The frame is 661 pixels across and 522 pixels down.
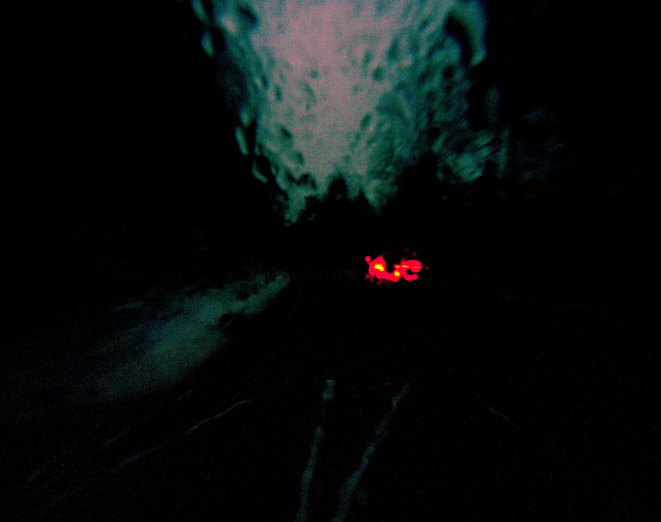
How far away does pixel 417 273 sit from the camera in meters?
8.03

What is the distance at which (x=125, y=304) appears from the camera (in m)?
4.53

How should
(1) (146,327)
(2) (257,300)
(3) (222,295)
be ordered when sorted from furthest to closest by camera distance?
(2) (257,300)
(3) (222,295)
(1) (146,327)

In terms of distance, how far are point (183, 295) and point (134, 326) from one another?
2.20 m

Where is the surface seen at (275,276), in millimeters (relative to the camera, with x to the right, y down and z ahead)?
(-5167, 1165, 21387)

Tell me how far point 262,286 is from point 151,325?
29.2 feet

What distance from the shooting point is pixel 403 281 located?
8030 millimetres

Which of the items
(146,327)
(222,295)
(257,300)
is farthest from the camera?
(257,300)

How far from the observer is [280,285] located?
632 inches

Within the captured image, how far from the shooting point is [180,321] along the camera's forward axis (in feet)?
17.5

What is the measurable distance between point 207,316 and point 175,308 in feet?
2.63

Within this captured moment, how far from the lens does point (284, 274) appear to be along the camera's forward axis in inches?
1103

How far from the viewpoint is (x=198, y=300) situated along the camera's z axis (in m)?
6.63

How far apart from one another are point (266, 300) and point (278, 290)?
281 centimetres

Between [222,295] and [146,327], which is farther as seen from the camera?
[222,295]

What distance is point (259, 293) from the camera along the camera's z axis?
11.4 meters

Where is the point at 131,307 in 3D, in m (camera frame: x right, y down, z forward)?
(-4.05, 0.88, 4.69)

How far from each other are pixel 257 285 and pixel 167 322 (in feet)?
25.9

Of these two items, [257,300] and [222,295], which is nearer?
[222,295]

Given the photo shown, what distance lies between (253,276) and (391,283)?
9.14m

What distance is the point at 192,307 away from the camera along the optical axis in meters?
6.10

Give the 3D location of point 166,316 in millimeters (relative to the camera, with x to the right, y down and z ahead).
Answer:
(-3673, 1182, 5161)
